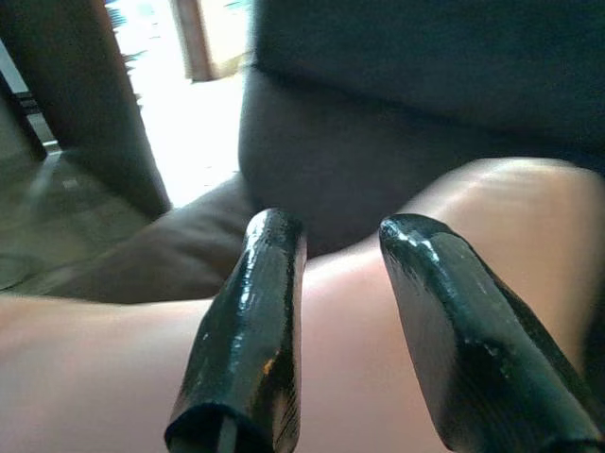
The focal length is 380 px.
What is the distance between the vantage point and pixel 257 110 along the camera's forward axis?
0.57 meters

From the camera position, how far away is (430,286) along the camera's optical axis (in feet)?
0.22

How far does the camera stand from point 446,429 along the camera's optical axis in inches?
2.57

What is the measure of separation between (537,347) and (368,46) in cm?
42.0

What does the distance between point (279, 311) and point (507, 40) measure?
0.38 m

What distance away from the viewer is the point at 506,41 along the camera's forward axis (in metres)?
0.34

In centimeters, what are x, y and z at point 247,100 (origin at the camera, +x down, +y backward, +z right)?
(-18.0, -57.3, -8.7)

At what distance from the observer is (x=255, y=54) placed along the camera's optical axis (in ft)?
1.74

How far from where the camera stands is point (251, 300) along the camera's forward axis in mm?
62

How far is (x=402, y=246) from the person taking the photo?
8.1 cm

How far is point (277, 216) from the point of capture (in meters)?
0.09

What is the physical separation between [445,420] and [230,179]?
0.59 m

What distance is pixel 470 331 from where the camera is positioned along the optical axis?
5.8 cm

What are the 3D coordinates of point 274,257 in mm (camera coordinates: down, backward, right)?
(7, -72, -6)

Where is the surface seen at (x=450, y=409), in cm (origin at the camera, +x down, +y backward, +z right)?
(3.1, -6.4, 2.4)

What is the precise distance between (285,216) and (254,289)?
1.26 inches
